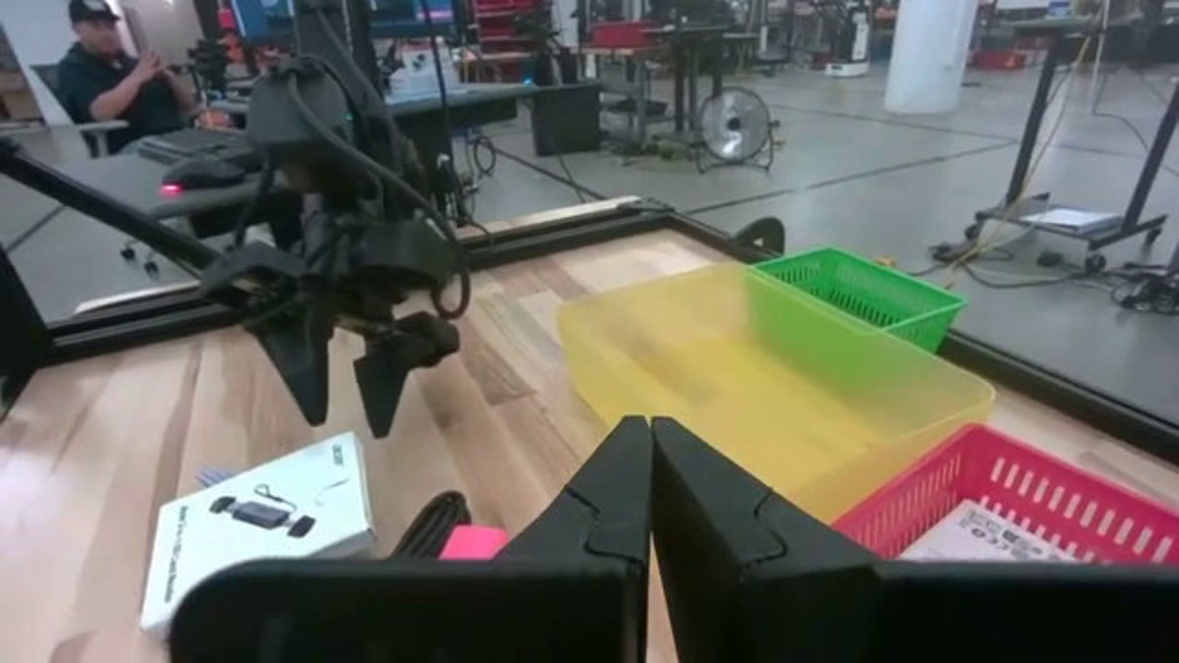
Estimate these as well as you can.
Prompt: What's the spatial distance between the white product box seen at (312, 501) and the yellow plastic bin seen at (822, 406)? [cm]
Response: 35.8 cm.

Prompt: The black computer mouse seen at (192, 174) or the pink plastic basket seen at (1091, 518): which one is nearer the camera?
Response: The pink plastic basket.

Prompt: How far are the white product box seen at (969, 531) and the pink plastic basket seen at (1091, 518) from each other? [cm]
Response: 5.4 cm.

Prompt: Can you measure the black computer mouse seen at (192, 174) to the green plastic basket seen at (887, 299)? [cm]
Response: 98.9 cm.

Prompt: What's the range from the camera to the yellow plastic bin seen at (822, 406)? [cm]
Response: 45.5 cm.

